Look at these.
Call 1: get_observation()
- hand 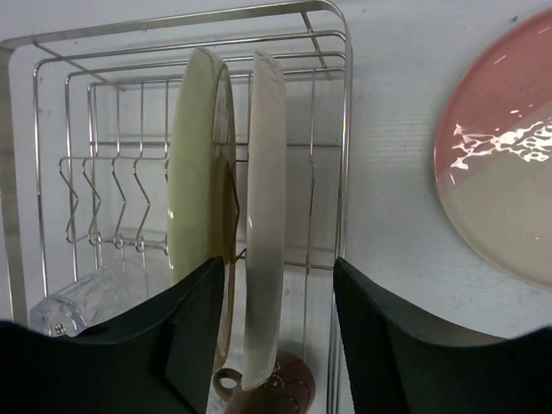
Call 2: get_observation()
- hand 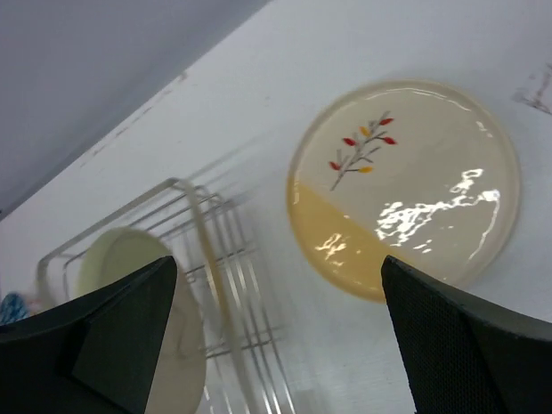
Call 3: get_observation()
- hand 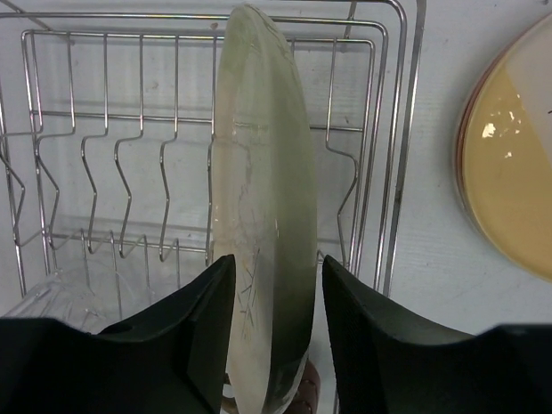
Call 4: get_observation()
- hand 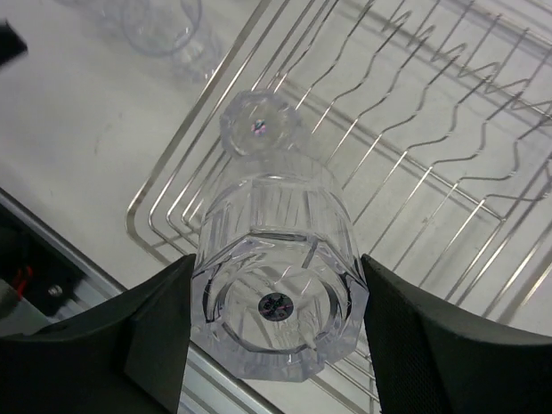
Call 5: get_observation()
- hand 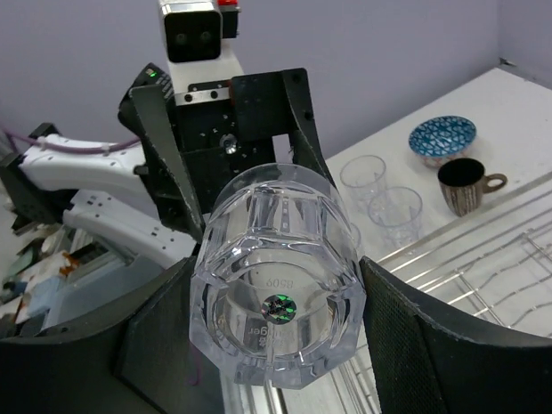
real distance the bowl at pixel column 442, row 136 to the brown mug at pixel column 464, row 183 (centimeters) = 15.7
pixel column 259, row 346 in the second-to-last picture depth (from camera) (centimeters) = 12.8
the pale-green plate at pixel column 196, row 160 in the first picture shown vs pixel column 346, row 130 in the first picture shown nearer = pale-green plate at pixel column 196, row 160 in the first picture shown
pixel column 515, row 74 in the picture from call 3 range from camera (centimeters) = 23.8
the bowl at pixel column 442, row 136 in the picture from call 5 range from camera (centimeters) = 68.9
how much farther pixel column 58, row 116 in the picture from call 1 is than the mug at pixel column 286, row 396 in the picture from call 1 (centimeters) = 14.1
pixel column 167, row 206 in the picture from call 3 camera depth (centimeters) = 31.9
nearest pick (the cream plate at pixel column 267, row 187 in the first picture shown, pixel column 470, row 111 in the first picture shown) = cream plate at pixel column 267, row 187 in the first picture shown
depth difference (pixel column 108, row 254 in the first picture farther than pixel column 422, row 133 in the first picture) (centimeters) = 13.4
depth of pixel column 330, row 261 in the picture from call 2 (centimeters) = 34.7
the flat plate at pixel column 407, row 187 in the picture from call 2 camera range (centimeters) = 32.6
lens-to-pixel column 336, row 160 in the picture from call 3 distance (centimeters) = 29.2
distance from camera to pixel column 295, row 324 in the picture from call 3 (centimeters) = 10.5
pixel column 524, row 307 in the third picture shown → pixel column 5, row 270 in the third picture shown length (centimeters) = 50.5
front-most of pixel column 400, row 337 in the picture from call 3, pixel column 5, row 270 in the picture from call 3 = pixel column 400, row 337 in the picture from call 3
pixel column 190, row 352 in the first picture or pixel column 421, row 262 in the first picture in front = pixel column 190, row 352 in the first picture
